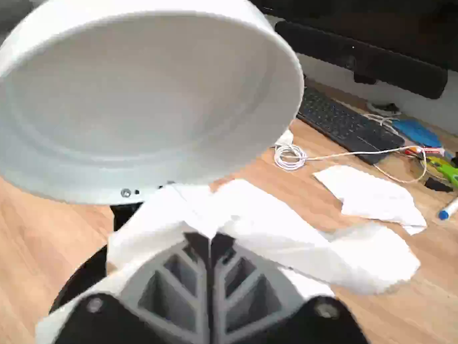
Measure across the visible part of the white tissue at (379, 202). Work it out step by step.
Actual size ~ 21.1 cm
Edges: (317, 179), (425, 220)
Size in pixels = sqrt((425 - 317)**2 + (220 - 179)**2) = 116 px
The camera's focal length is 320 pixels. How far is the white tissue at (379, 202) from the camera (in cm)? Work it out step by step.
Depth = focal length * actual size / size in pixels = 320 * 21.1 / 116 = 58.2 cm
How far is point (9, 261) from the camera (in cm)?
46.0
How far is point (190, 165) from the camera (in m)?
0.257
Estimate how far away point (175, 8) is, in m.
0.107
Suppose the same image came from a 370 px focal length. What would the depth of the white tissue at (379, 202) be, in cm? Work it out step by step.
Depth = focal length * actual size / size in pixels = 370 * 21.1 / 116 = 67.3 cm
